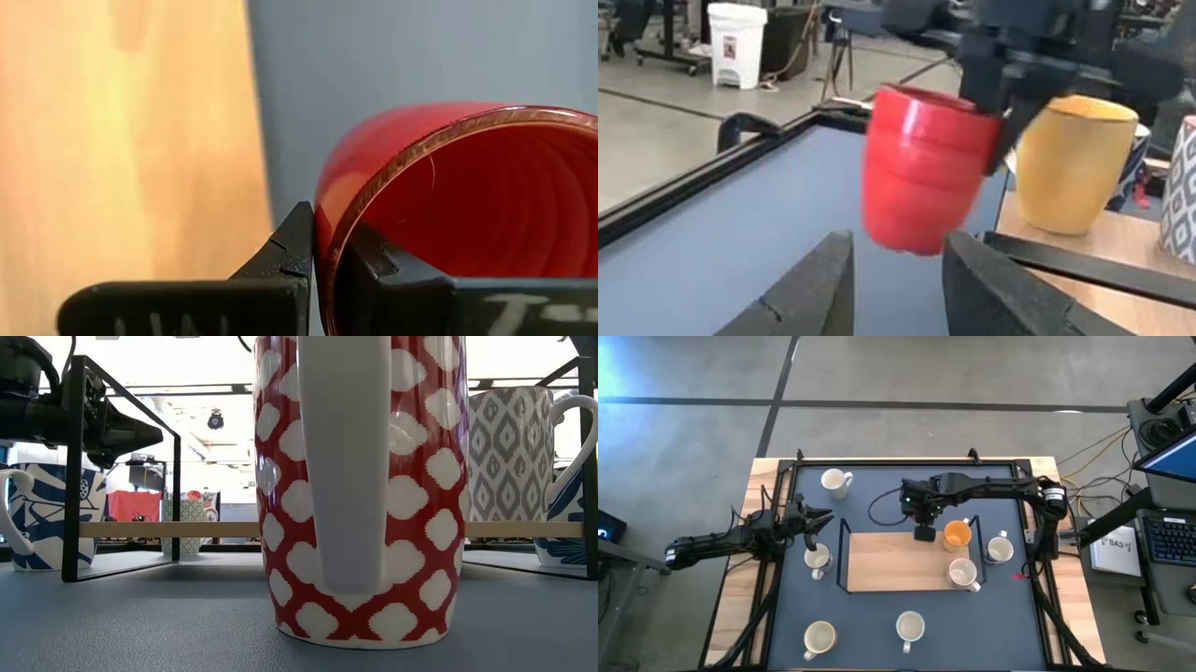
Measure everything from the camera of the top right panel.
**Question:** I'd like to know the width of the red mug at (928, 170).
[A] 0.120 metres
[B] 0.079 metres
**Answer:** B

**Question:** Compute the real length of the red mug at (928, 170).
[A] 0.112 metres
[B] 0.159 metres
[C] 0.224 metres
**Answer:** A

